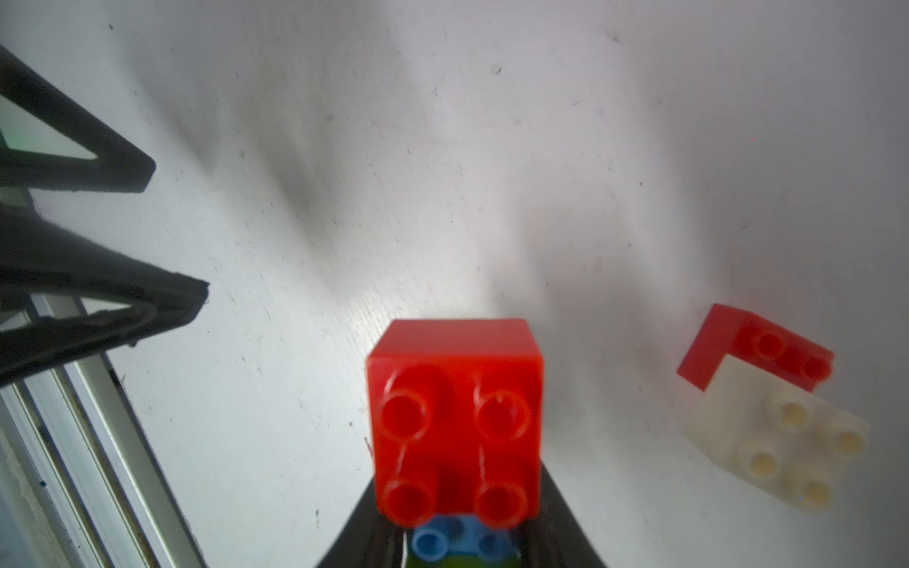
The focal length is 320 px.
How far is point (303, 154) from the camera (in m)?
0.143
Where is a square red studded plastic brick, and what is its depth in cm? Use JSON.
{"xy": [456, 373], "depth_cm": 6.0}
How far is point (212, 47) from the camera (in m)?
0.143
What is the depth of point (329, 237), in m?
0.146
